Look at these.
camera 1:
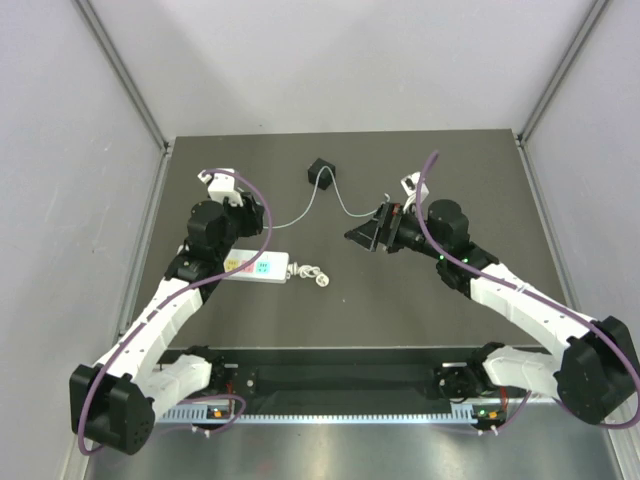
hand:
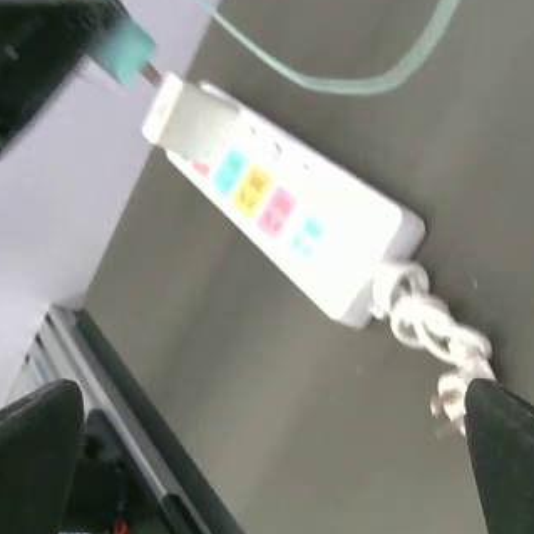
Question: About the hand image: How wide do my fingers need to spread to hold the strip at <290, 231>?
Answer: Around 7.8 cm, I'd say.

